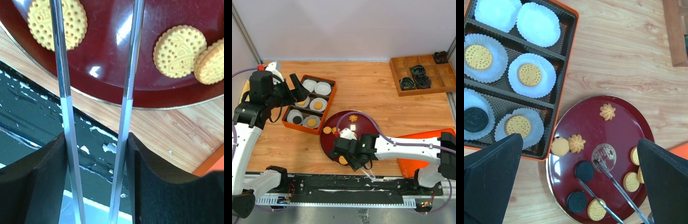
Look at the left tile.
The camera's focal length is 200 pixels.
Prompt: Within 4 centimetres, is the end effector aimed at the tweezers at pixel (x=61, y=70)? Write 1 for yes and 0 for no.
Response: 0

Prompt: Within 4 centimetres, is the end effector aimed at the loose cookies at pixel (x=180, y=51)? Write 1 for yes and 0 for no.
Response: 0

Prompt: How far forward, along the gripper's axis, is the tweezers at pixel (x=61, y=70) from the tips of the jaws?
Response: Close to 9 millimetres.

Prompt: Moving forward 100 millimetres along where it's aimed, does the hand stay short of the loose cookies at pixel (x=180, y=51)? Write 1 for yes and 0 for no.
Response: 0

